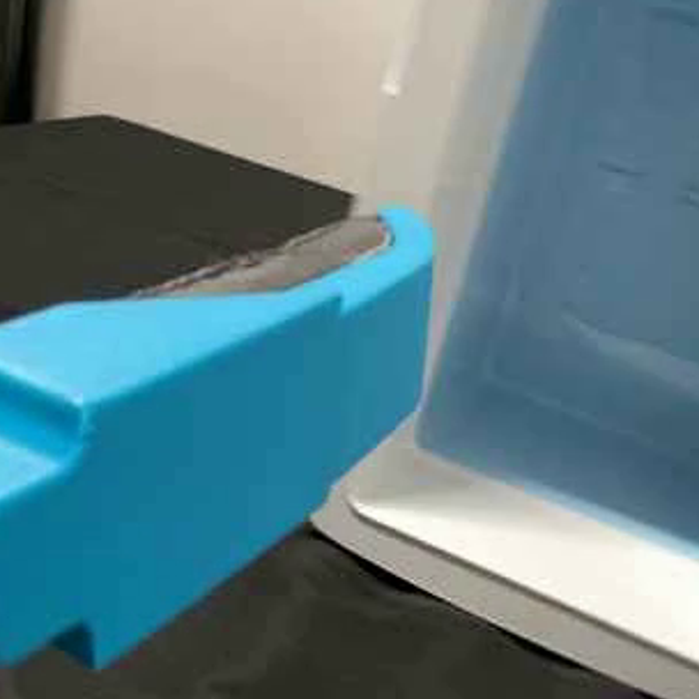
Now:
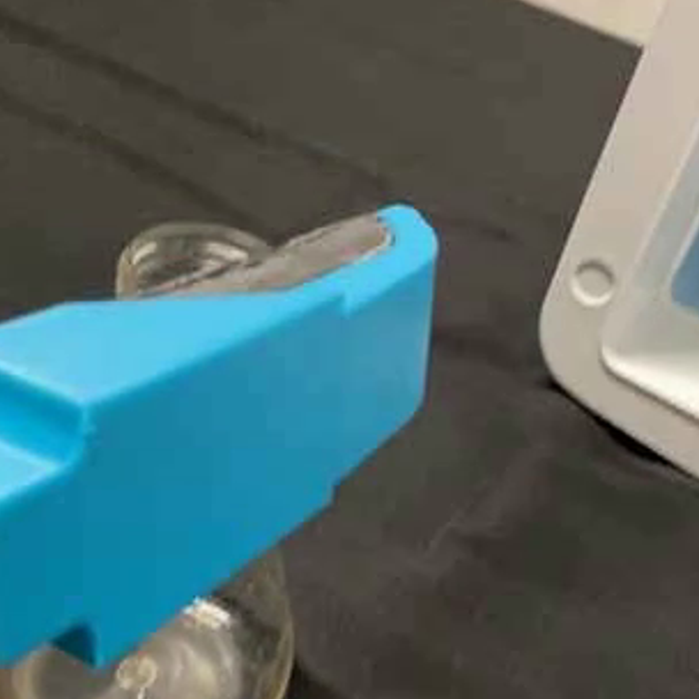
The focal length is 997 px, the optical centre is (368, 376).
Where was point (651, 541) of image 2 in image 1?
[402, 665]
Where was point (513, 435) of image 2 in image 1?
[278, 583]
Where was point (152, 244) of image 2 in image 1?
out of view
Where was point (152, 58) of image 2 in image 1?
out of view
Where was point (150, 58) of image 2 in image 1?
out of view
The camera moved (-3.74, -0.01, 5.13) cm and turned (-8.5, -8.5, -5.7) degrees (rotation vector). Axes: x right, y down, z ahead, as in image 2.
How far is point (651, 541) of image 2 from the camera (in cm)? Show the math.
Same point in image 1: (402, 665)
Lens distortion: small
With the camera's turn undone = (402, 665) rotated by (8.5, 8.5, 5.7) degrees = (527, 522)
Parallax in x = 527 - 651 = -124 px
Pixels from centre = 527 - 368 = 159 px
Depth = (focal length * move right - pixels from centre * move ahead) / parallax = (997 * (-3.74) - 159 * 5.13) / (-124) = (-3728.78 - 815.67) / (-124) = -4544.45 / (-124) = 36.6 cm
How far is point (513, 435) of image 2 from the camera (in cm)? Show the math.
Same point in image 1: (278, 583)
Lens distortion: small
With the camera's turn undone = (278, 583) rotated by (8.5, 8.5, 5.7) degrees = (414, 429)
Parallax in x = 414 - 513 = -99 px
Pixels from centre = 414 - 368 = 46 px
Depth = (focal length * move right - pixels from centre * move ahead) / parallax = (997 * (-3.74) - 46 * 5.13) / (-99) = (-3728.78 - 235.98) / (-99) = -3964.76 / (-99) = 40.0 cm
